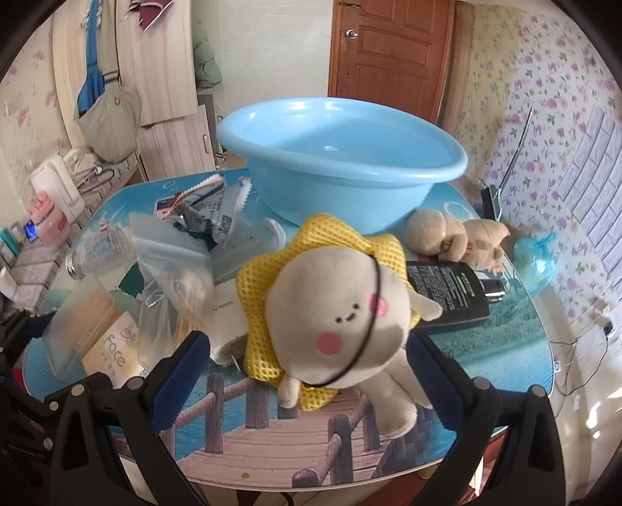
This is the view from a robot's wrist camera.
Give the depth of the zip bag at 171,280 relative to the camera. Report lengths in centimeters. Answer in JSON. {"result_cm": 9.9}
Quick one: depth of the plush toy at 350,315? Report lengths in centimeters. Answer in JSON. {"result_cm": 10.3}
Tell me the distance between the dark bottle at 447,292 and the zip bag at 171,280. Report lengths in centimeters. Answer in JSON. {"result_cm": 17.8}
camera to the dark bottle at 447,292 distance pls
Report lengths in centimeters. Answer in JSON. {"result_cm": 15.6}
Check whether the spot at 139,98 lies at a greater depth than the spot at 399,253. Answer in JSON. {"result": true}
